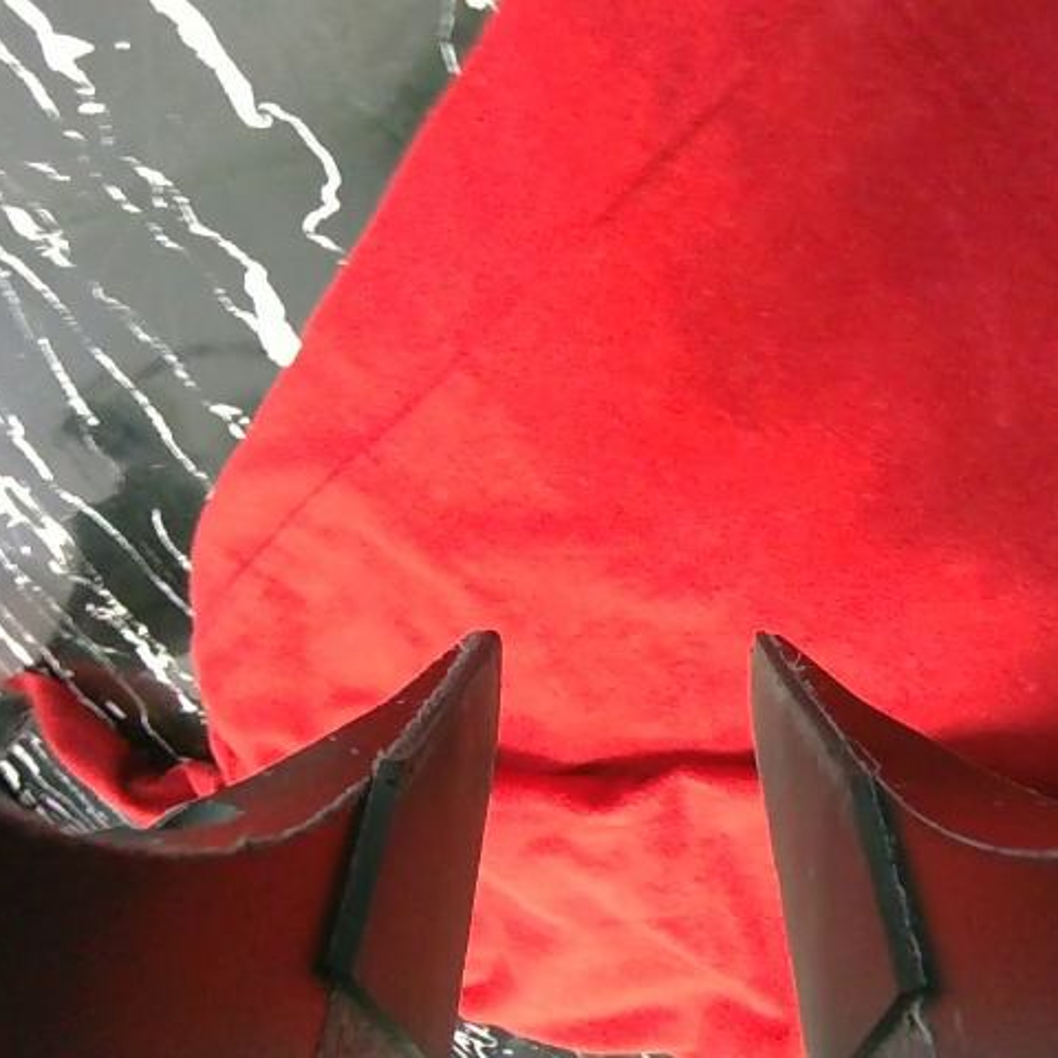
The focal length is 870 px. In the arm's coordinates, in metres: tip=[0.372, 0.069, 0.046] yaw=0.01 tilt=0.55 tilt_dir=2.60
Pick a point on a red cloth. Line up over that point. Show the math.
Red cloth: pixel (876, 331)
Where the gripper would land: (700, 552)
Gap right in the image ≈ 0.029 m
Gap up in the image ≈ 0.052 m
Image right, in the arm's axes = (cos(yaw), sin(yaw)) = (cos(0.01), sin(0.01)) = (1.000, 0.010)
Image up, in the arm's axes = (-sin(yaw), cos(yaw)) = (-0.010, 1.000)
Move = gap right · image right + gap up · image up = 0.029 · (1.000, 0.010) + 0.052 · (-0.010, 1.000) = (0.028, 0.052) m
Target = tip + move = (0.372, 0.069) + (0.028, 0.052) = (0.400, 0.121) m
Distance to move = √(0.028² + 0.052²) = 0.059 m
Lined up before the move (within 0.02 m)? 0.059 ≥ 0.02, so no
